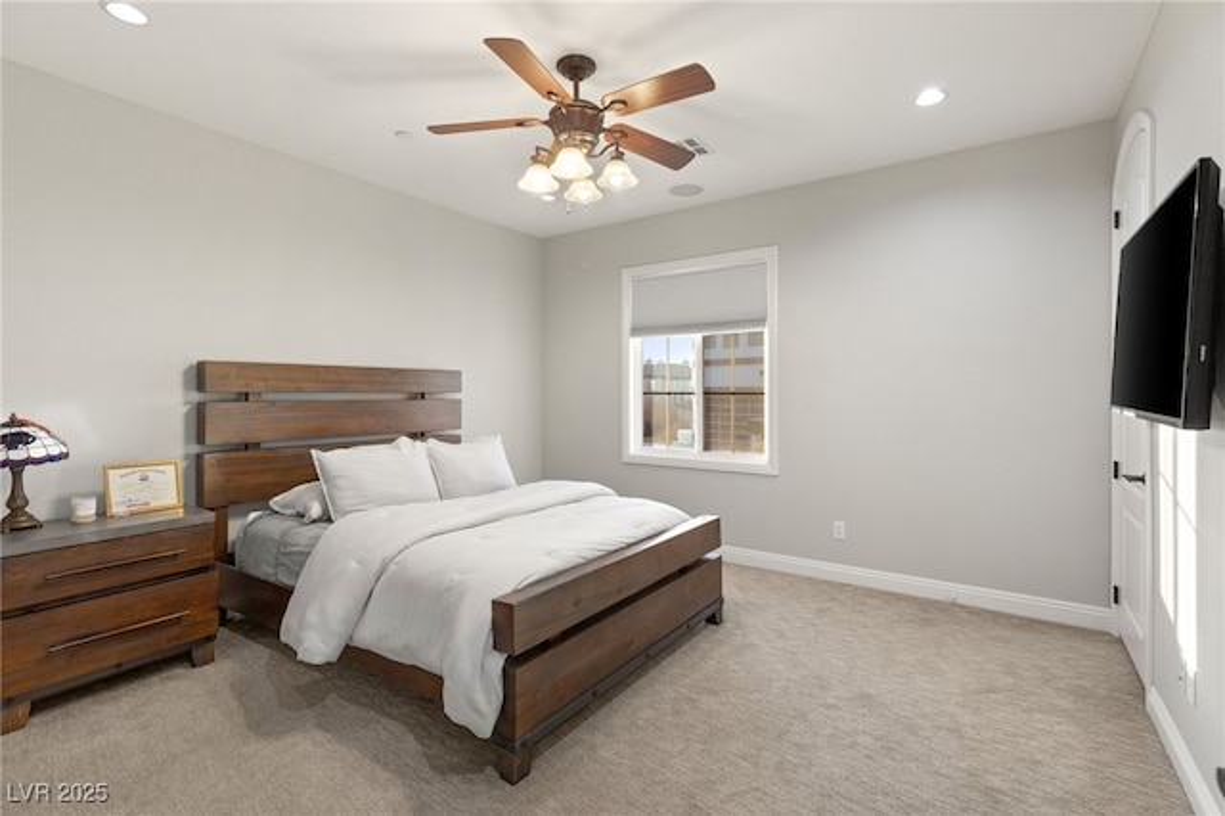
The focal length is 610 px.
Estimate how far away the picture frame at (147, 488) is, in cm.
287.1
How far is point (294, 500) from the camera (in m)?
3.250
